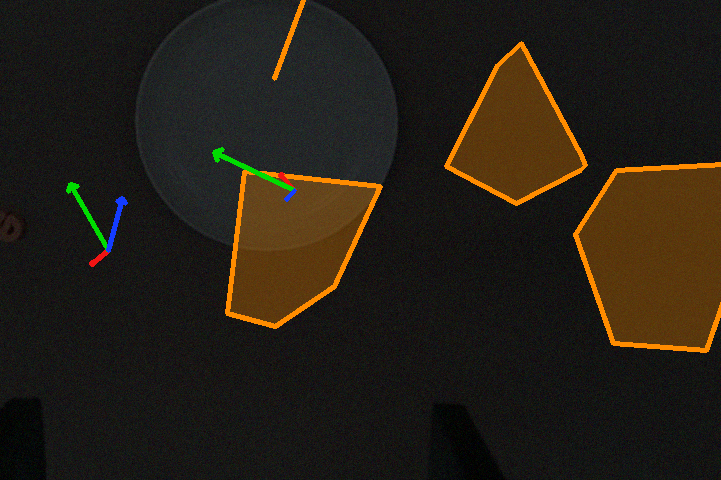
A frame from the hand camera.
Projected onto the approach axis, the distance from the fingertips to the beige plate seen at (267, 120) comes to 14 inches.
